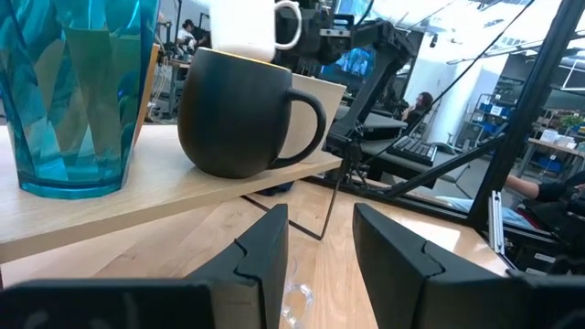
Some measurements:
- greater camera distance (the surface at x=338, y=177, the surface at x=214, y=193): The surface at x=338, y=177.
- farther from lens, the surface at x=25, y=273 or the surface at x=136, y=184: The surface at x=25, y=273.
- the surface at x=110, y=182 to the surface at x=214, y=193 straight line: 0.076 m.
